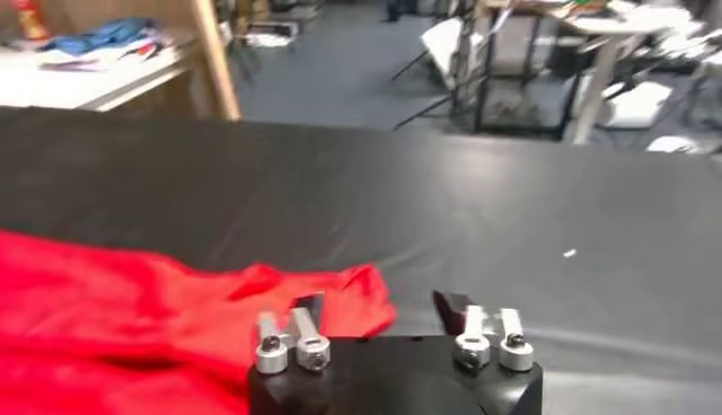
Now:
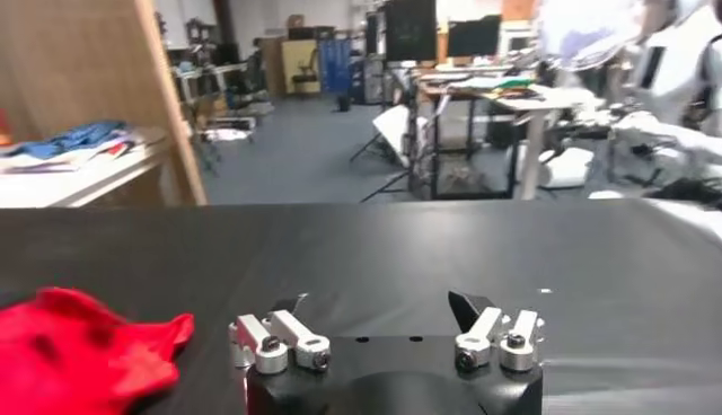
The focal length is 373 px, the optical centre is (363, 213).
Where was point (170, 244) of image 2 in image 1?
[186, 159]
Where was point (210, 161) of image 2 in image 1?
[248, 69]
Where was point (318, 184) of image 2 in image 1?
[357, 102]
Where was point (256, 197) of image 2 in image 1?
[293, 111]
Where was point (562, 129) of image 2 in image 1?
[639, 59]
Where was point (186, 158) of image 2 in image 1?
[217, 65]
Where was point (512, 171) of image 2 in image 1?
[569, 106]
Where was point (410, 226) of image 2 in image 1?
[437, 163]
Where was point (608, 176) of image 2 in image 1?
[683, 119]
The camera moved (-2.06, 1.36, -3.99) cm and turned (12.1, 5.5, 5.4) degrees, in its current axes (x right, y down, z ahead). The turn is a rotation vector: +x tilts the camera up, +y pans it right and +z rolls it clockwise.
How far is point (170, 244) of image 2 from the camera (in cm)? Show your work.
In image 1: (186, 159)
Lens distortion: small
With the camera's turn undone = (186, 159) rotated by (-12.1, -5.5, -5.4) degrees = (140, 257)
Disparity in x = 140 − 170 = -30 px
Pixels from centre = 140 − 363 = -223 px
Depth = (focal length × move right − pixels from centre × move ahead) ÷ disparity = (373 × (-2.06) − (-223) × (-3.99)) ÷ (-30) = (-768.38 − 889.77) ÷ (-30) = -1658.15 ÷ (-30) = 55.3 cm
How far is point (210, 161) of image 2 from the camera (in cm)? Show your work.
In image 1: (248, 69)
Lens distortion: small
With the camera's turn undone = (248, 69) rotated by (-12.1, -5.5, -5.4) degrees = (206, 163)
Disparity in x = 206 − 210 = -4 px, too small to triangulate
Estimated depth ≈ 359.2 cm
